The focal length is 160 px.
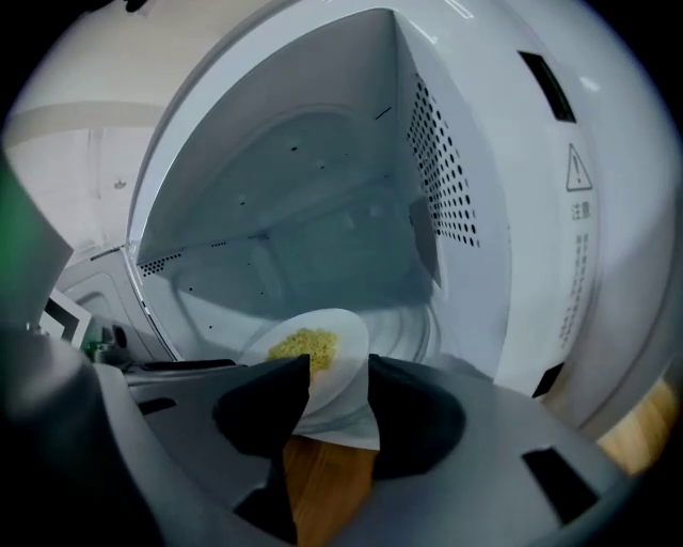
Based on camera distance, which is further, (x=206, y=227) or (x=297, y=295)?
(x=297, y=295)

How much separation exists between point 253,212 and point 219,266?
104 mm

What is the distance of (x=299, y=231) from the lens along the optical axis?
12.16 inches

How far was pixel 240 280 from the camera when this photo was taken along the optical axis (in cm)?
26.4

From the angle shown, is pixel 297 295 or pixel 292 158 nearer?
pixel 292 158

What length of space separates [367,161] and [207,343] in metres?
0.318

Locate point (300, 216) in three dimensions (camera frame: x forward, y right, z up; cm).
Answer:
(29.1, -7.7, 11.6)

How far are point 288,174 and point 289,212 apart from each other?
11.2 cm

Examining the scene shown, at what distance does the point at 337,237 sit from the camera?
0.969ft

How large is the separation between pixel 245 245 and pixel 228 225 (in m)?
0.076

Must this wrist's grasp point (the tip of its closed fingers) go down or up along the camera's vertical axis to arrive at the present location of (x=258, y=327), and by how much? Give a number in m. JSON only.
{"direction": "down", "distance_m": 0.037}

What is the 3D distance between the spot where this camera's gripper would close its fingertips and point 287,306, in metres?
0.247

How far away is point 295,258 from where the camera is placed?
0.331m

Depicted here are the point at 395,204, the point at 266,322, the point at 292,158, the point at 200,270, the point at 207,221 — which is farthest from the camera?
the point at 266,322

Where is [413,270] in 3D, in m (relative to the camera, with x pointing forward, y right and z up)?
(0.263, 0.125, 0.010)

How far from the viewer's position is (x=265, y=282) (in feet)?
1.043

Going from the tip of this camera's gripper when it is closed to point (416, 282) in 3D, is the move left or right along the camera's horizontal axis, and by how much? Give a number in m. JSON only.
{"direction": "right", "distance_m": 0.126}

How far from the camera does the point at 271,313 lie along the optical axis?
0.300 m

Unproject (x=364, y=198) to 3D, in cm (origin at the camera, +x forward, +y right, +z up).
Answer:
(25.6, 4.0, 13.4)

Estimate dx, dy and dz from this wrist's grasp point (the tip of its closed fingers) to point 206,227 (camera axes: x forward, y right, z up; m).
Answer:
(0.064, -0.169, 0.119)

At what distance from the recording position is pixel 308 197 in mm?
238

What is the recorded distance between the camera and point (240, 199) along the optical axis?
0.164 m

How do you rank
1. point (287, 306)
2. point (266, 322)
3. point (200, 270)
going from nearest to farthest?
point (200, 270) → point (266, 322) → point (287, 306)

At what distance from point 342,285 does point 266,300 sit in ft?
0.516

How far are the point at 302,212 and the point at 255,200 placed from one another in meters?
0.108

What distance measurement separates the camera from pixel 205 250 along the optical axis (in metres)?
0.199
